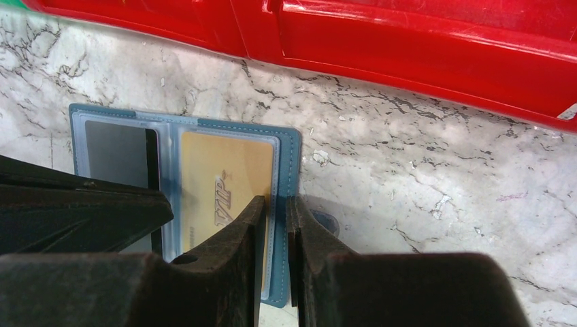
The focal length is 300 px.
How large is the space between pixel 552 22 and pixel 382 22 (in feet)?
0.233

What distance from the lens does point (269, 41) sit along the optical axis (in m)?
0.100

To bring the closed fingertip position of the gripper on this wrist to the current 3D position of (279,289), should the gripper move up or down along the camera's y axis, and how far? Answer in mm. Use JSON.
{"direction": "down", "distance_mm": 52}

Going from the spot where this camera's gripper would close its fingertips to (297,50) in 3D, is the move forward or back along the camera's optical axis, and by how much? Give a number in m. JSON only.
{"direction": "back", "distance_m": 0.049}

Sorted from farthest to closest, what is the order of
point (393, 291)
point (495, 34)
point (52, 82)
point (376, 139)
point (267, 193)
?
point (52, 82)
point (267, 193)
point (376, 139)
point (495, 34)
point (393, 291)

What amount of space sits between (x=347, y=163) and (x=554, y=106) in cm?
7.7

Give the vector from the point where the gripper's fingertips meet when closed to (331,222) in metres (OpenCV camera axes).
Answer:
(0.027, 0.011, 0.002)

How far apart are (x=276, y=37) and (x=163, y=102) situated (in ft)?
0.323

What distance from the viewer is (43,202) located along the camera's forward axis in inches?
4.52

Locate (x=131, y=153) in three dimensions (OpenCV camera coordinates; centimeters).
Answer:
(-9.6, -0.7, 17.6)

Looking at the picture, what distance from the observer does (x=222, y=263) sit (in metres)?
0.067

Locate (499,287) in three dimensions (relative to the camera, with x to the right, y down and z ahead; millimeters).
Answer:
(22, 13, 31)

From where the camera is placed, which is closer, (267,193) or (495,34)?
(495,34)

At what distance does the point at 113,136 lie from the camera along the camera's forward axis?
0.585 ft

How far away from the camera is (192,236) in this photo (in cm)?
17.7

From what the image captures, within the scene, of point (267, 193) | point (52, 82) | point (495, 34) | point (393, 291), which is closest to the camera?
point (393, 291)

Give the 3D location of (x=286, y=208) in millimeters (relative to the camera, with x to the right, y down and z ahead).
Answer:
(-2, 20, 137)

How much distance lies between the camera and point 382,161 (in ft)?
0.446

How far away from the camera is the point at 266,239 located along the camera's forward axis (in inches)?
6.34

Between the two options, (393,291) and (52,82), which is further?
(52,82)

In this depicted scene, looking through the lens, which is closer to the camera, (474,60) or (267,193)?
(474,60)

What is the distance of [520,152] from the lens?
0.117 meters

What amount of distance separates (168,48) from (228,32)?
73 mm

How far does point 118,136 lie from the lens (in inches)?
6.97

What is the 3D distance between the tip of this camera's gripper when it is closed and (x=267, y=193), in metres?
0.009

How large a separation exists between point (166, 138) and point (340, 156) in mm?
99

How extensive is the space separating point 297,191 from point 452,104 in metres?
0.081
